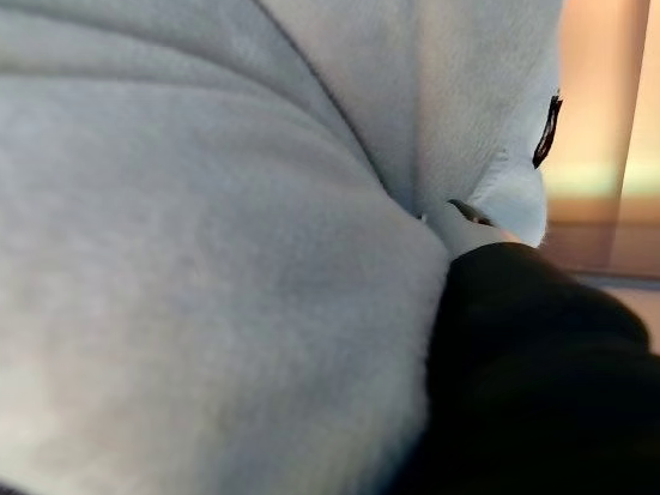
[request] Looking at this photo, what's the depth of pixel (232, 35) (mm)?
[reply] Around 71 millimeters.
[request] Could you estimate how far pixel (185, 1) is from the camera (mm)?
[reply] Around 66 millimeters.
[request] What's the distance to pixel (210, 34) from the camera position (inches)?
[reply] Around 2.7 inches.
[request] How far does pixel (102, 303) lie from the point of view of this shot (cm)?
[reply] Around 4.4 centimeters.
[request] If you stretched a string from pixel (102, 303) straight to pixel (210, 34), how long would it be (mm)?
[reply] Around 51 millimeters.
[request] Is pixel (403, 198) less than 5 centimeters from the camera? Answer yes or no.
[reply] No.
